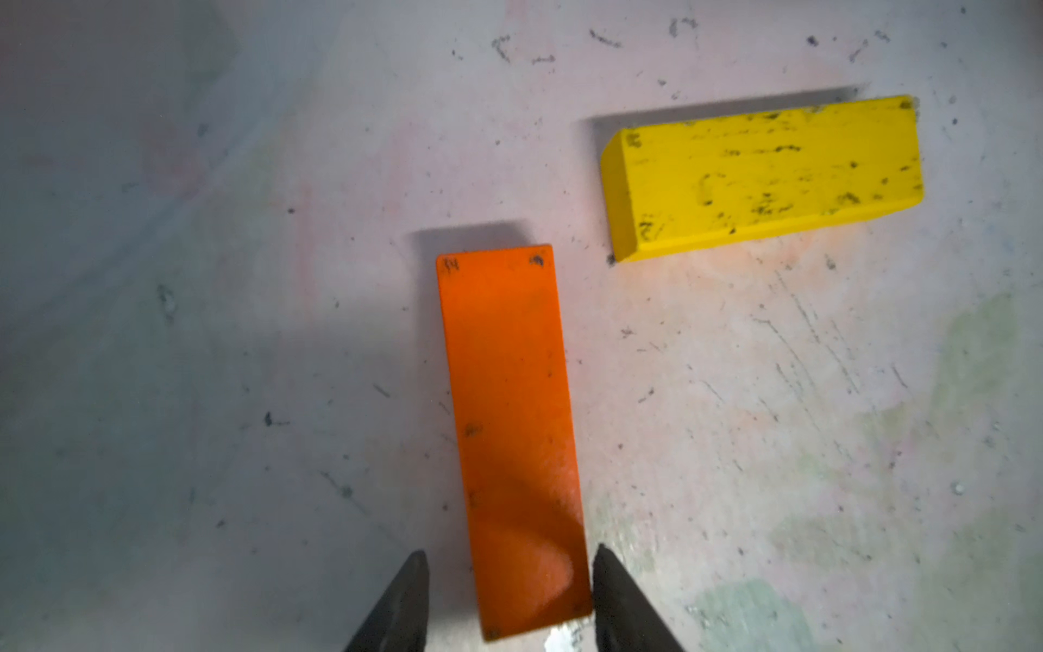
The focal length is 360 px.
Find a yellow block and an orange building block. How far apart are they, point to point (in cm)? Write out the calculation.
Yellow block: pixel (761, 176), depth ≈ 9.4 cm
Orange building block: pixel (507, 422), depth ≈ 8.4 cm
Gap in the image plane ≈ 8.8 cm
Depth gap = 9.4 - 8.4 = 1.0 cm
Distance = √(gap in the image plane² + depth gap²) = √(8.8² + 1.0²) = 8.9 cm
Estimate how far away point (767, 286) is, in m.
0.110
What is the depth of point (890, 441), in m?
0.118
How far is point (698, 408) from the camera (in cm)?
10.8
